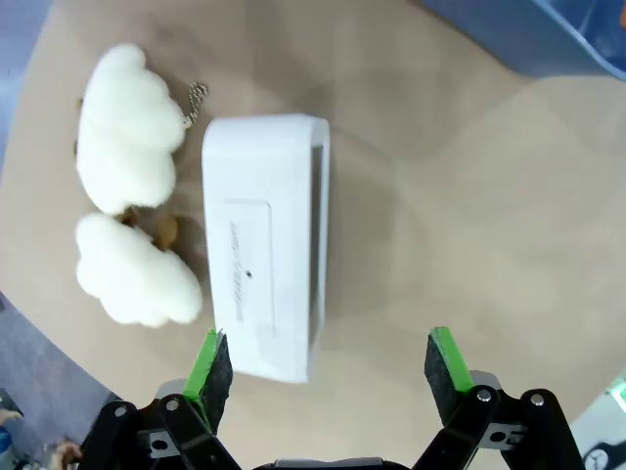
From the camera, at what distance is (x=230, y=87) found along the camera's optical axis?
0.201 meters

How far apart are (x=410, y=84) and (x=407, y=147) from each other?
38 mm

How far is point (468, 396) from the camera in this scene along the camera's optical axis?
0.092 m

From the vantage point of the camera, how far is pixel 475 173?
0.653ft

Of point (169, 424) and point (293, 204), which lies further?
point (293, 204)

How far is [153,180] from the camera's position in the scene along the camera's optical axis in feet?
0.635

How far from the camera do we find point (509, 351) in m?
0.234

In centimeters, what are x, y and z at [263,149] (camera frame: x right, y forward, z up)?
(-2.0, 14.3, 3.8)

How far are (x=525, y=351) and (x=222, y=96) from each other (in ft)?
0.933

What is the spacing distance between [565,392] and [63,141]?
1.571ft

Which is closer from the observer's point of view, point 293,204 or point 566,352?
point 293,204

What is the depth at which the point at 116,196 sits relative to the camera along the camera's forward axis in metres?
0.195

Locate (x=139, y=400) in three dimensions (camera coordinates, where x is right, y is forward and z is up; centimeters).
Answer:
(-17.7, 30.8, -16.5)

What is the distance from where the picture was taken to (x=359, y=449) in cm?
28.6

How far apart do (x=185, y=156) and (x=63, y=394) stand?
2804 millimetres

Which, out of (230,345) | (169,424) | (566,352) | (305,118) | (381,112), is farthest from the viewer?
(566,352)

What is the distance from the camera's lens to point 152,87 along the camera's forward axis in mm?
182
